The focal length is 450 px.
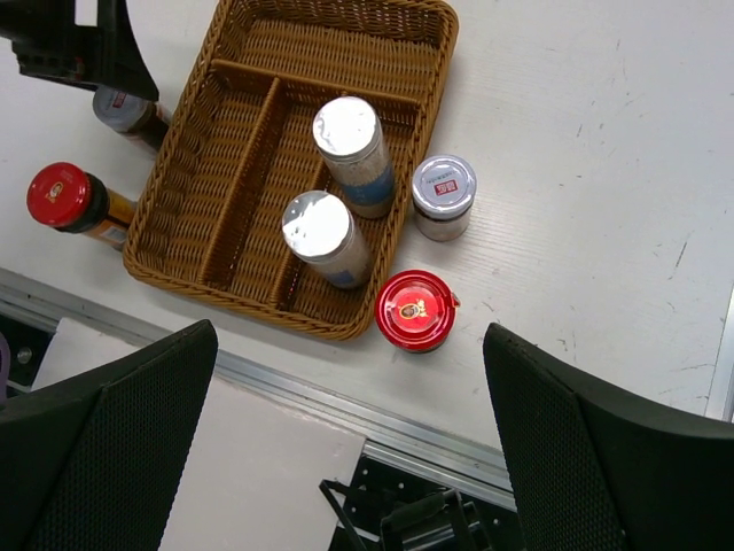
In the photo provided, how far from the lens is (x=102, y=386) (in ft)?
0.296

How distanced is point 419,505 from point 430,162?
302mm

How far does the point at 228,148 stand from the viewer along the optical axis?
0.565 meters

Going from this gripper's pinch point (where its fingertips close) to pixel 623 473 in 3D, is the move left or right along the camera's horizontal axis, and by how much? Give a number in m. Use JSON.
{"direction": "right", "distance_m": 0.045}

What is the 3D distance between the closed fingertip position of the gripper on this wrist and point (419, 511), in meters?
0.261

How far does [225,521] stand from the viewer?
48.5 cm

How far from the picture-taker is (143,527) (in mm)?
104

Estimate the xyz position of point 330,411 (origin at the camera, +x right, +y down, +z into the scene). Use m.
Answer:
(-0.040, 0.142, 0.495)

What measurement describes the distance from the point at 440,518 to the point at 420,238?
29.1cm

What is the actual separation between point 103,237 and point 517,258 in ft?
1.505

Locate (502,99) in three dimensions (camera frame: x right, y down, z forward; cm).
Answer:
(16.2, -21.8, 53.2)

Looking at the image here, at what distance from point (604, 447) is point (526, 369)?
37 millimetres

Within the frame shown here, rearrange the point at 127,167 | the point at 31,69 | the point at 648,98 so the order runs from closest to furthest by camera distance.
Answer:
the point at 31,69
the point at 648,98
the point at 127,167

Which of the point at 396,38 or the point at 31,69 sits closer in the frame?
the point at 31,69

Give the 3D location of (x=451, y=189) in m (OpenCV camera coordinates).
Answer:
(0.079, -0.087, 0.422)

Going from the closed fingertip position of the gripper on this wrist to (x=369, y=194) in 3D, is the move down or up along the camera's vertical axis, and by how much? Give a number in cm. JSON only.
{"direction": "up", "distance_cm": 10.4}

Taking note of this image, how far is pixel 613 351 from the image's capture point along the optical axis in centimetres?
46.5

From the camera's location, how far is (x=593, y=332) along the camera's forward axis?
47.1 cm

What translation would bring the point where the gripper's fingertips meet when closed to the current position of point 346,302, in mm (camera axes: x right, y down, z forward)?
(-17, 6, 357)

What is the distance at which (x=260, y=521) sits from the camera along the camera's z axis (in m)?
0.480

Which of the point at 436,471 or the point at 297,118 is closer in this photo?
the point at 436,471

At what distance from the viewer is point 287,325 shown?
0.460 m

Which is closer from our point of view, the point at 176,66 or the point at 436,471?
the point at 436,471

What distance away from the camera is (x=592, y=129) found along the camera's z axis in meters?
0.510

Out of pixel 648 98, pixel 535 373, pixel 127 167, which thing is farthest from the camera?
pixel 127 167

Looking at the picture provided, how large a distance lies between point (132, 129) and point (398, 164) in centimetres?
30.3

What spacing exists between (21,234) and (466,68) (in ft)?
2.031
